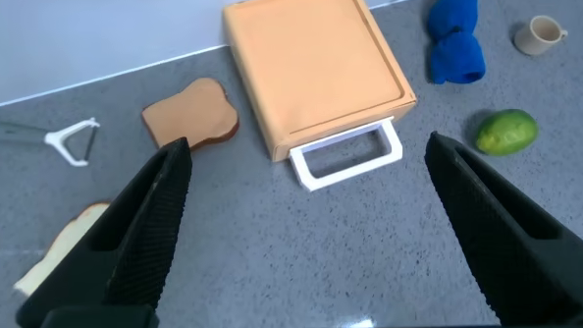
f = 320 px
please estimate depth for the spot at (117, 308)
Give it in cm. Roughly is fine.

around 6cm

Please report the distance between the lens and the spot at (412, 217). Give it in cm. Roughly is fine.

around 45cm

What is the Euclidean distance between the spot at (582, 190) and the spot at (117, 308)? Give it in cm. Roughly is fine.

around 64cm

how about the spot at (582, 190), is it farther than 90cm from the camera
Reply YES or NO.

NO

